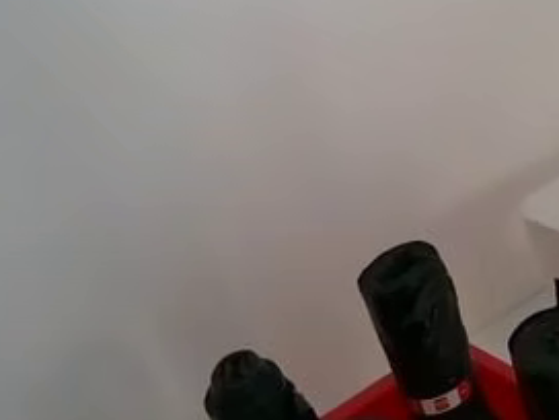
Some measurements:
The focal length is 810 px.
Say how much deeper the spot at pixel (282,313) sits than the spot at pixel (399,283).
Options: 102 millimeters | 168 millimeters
168 millimeters

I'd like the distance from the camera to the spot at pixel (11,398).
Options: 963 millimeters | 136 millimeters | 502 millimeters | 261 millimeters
502 millimeters

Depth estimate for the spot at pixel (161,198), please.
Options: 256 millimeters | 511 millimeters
511 millimeters

